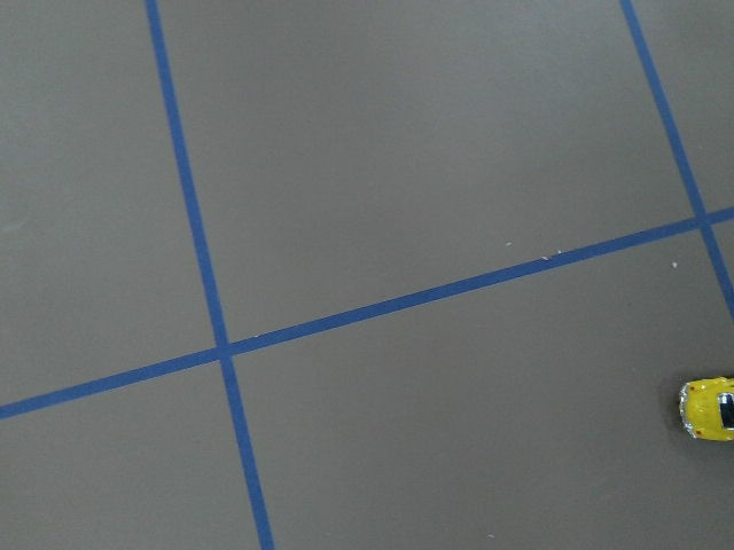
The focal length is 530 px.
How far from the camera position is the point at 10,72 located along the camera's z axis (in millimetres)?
417

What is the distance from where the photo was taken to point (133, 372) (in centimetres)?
39.4

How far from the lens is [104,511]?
0.382m

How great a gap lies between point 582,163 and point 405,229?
15.4 cm

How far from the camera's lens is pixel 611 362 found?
1.350ft

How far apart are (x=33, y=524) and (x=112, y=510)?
0.185 ft

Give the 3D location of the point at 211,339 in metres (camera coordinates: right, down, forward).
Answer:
(-0.117, 0.047, 0.400)

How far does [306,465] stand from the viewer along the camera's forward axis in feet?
1.289

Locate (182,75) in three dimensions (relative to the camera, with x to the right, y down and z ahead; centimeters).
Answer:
(-14.7, -16.1, 42.4)

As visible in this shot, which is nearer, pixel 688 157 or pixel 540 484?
pixel 540 484

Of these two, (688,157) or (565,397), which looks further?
(688,157)

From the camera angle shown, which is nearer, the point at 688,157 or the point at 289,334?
the point at 289,334

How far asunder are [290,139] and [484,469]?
0.294 metres

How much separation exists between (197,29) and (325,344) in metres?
0.273

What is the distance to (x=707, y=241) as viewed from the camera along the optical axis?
42.7 cm

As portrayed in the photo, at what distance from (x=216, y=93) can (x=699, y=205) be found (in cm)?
39.8

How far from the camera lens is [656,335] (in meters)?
0.415

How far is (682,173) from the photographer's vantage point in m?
0.432

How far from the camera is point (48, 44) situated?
42.2 cm

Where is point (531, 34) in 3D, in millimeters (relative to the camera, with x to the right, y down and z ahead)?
(136, -201, 440)

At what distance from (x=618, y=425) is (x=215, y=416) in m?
0.305
